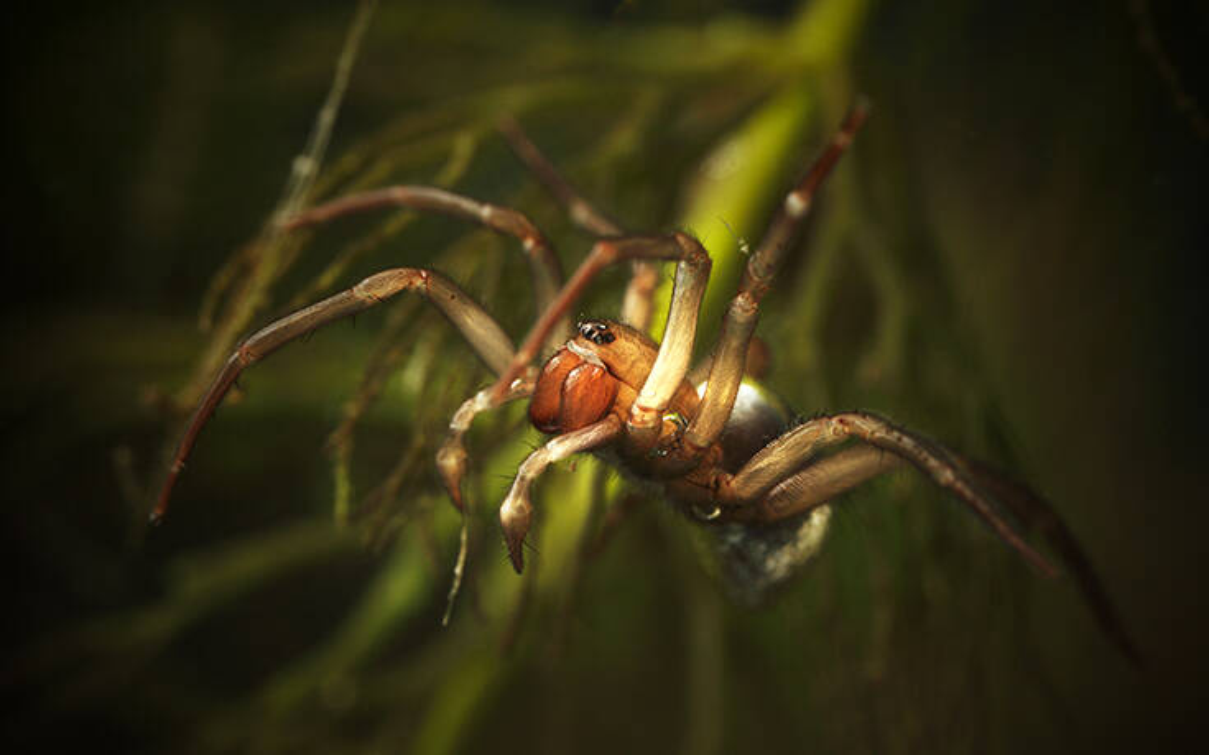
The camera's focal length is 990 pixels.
Where along the depth axis is the spider located at (x=658, y=392), counting from the camera? Reply in plain English.
Estimated at 3.1 cm.
How far away from the viewer does the surface at (x=630, y=365) sit? Reply in plain English.
3.2 cm from the camera.
What distance separates the surface at (x=611, y=438) from the camera? Reply in plain English.
Its depth is about 3.1 cm.
Range to the surface at (x=920, y=566)? Reply in plain English.
Somewhere near 4.1 cm.
I'd like the distance from the camera to the surface at (x=757, y=282). Reply in plain English.
2.9 cm, roughly.
Q: distance between the spider located at (x=658, y=392) and the surface at (x=757, y=282)? Reply in plain English.
roughly 0.5 cm
